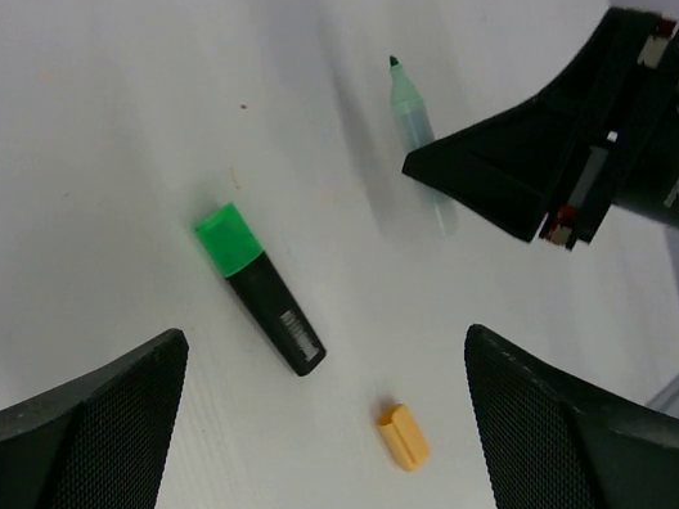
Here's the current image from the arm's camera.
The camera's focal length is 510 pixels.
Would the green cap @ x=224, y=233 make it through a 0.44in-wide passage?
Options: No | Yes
No
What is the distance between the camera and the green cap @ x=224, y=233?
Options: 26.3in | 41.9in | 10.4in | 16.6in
10.4in
